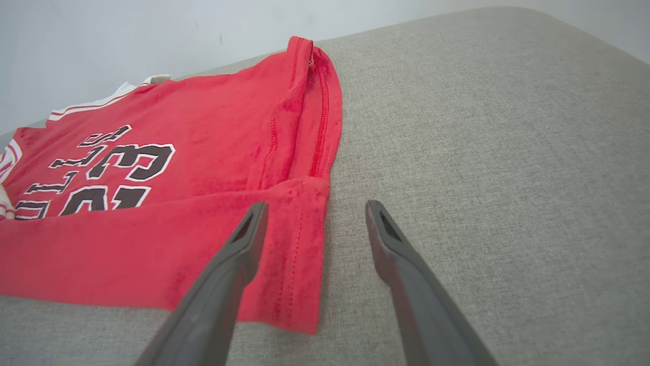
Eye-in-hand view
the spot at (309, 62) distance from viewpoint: 224 millimetres
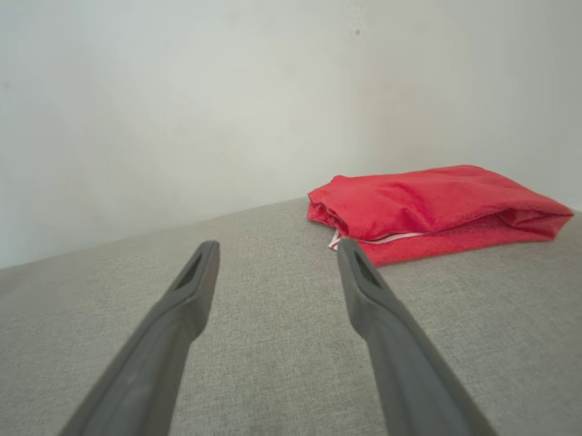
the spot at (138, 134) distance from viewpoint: 513 millimetres
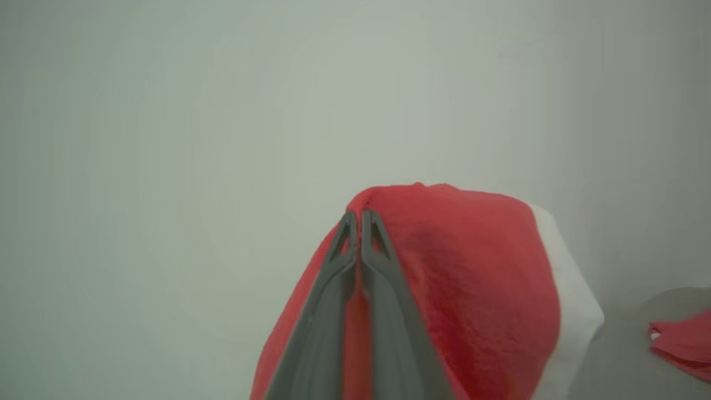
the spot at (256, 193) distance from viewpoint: 369 millimetres
